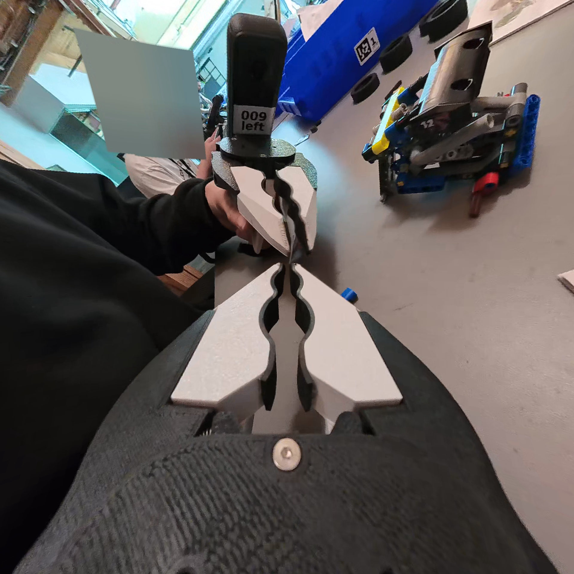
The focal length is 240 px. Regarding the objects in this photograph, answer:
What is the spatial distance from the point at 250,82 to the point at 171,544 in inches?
10.47

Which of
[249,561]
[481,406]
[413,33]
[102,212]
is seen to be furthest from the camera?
[413,33]

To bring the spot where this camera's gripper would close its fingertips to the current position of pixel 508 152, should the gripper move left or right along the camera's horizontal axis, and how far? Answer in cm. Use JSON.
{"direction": "right", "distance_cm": 12.9}

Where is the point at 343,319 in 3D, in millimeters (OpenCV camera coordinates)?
(21, 12, 91)

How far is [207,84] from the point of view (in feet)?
15.560

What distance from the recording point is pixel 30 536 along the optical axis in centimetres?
13.7

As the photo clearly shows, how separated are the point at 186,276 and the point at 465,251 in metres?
0.919

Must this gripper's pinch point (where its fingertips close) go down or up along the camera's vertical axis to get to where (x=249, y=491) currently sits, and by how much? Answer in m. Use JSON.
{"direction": "down", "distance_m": 0.052}

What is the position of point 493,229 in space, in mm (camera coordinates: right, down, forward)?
(122, -34, 142)

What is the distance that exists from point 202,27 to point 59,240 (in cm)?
631.3

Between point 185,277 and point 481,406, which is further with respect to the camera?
point 185,277

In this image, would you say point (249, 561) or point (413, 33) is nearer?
point (249, 561)

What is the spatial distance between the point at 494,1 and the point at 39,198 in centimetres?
55.0

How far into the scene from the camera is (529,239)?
0.418ft

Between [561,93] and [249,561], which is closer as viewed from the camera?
[249,561]

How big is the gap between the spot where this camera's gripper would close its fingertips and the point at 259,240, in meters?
0.061

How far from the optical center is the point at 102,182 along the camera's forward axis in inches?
13.79

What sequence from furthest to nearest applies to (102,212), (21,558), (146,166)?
(146,166) → (102,212) → (21,558)

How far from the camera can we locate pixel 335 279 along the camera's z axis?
0.671 feet

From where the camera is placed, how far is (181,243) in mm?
357

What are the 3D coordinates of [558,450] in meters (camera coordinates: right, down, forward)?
(0.097, 0.058, 0.086)

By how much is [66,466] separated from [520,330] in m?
0.266

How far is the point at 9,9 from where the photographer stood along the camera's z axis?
3.055m

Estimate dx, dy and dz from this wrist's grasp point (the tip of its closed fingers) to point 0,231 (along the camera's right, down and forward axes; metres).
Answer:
(-0.244, -0.033, 0.052)

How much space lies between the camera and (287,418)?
162 mm

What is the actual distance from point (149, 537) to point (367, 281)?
171mm

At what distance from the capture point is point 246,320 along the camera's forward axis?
3.54 inches
